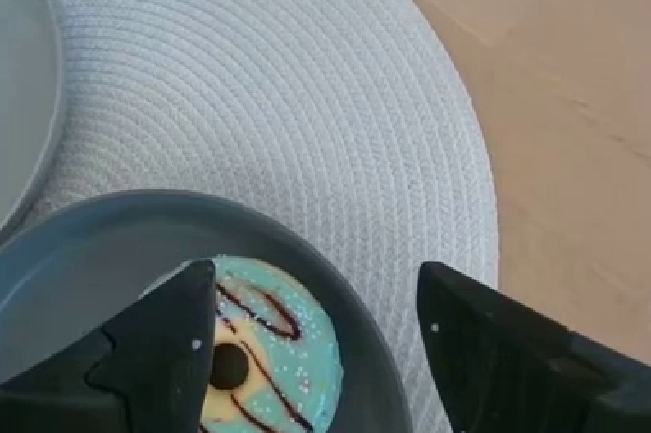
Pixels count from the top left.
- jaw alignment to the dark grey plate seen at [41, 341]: 4.2 inches left, 2.9 inches down.
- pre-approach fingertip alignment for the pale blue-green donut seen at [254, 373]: 0.6 inches left, 2.4 inches down.
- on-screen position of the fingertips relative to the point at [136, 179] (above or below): Below.
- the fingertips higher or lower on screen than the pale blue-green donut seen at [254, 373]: Higher.
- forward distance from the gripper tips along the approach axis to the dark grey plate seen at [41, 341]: 3.7 inches.
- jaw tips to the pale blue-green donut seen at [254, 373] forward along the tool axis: 2.2 inches.
